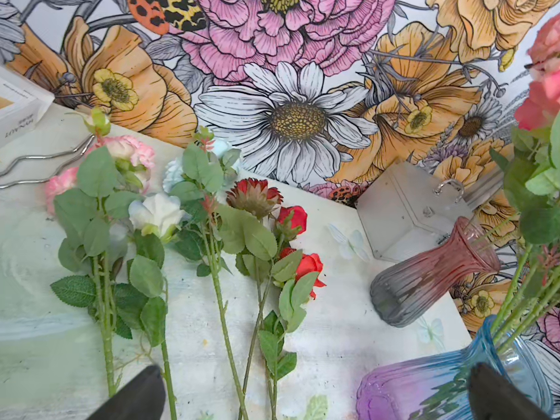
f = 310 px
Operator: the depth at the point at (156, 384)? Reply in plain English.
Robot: In this image, the depth of the point at (156, 384) is roughly 3.8 inches.
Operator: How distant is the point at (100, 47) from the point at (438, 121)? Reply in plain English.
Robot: Between the point at (438, 121) and the point at (100, 47), the distance is 23.6 inches.
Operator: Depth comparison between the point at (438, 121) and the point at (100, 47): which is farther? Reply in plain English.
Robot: Checking the point at (438, 121) against the point at (100, 47), the farther from the camera turns out to be the point at (438, 121).
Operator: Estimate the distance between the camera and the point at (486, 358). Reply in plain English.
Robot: As far as I can tell, the point at (486, 358) is 11.7 inches from the camera.
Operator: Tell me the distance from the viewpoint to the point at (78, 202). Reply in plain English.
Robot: The z-distance from the camera to the point at (78, 202) is 14.2 inches.
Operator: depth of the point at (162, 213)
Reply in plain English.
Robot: The point at (162, 213) sits 15.5 inches from the camera.
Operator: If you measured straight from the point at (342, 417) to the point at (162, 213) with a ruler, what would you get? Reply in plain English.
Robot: Between the point at (342, 417) and the point at (162, 213), the distance is 13.5 inches.
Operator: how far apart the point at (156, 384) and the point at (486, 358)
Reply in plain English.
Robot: A string stretched from the point at (156, 384) to the point at (486, 358) would measure 13.2 inches.
